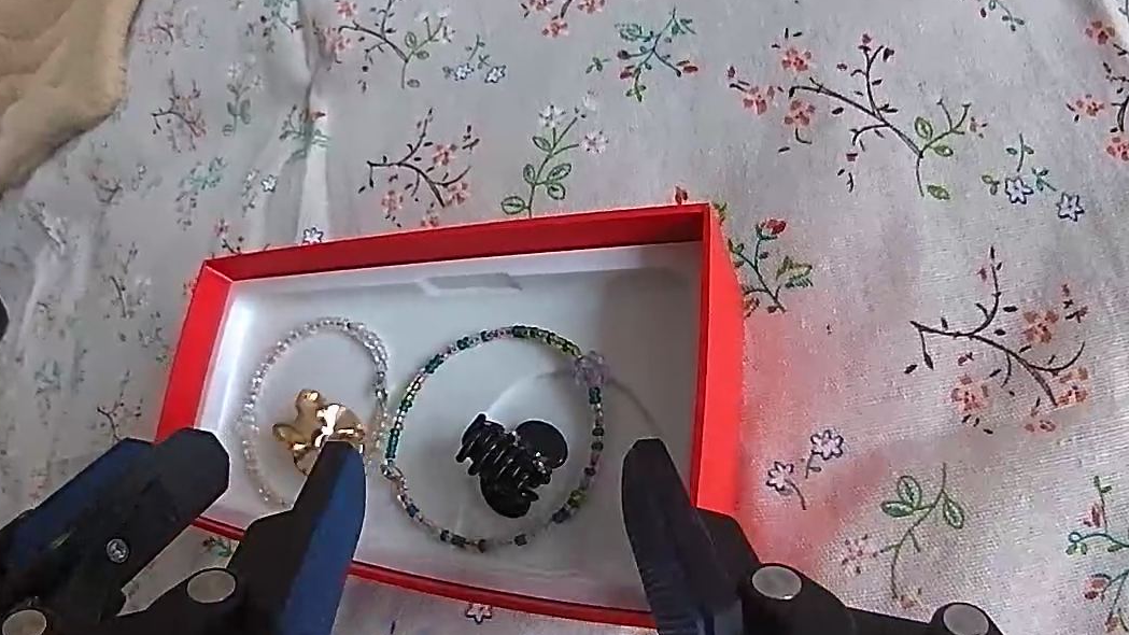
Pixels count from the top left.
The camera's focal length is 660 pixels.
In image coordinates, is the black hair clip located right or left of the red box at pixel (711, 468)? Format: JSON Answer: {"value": "left"}
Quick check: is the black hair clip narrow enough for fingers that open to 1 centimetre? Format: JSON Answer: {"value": false}
